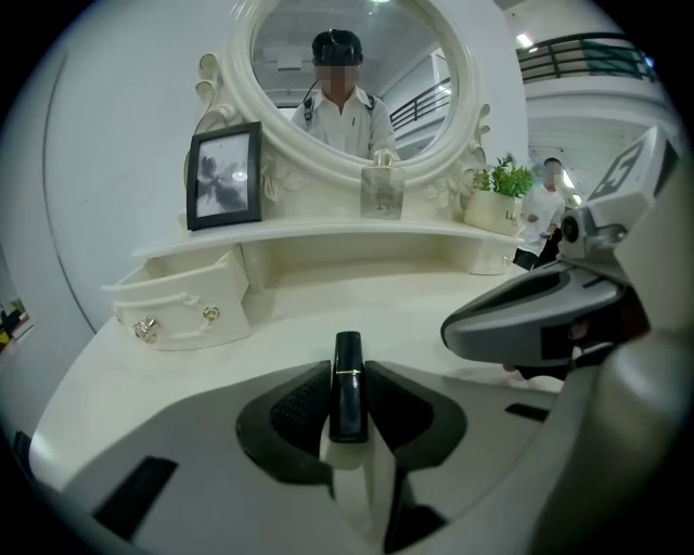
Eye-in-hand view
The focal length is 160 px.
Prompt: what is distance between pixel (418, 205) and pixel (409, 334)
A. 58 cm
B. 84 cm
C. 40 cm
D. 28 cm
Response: D

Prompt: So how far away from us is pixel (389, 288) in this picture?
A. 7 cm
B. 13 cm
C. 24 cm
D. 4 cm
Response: C

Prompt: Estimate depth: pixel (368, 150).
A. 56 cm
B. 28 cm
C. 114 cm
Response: B

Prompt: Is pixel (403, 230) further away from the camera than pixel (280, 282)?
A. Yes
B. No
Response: B

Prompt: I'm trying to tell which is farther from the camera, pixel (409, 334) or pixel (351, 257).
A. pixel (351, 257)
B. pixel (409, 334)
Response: A

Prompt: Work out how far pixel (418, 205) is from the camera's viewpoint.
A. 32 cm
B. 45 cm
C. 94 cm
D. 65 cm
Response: A

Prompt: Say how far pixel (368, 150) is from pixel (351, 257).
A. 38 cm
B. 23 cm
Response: B

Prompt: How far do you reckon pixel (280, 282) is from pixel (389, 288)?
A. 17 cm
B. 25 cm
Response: A

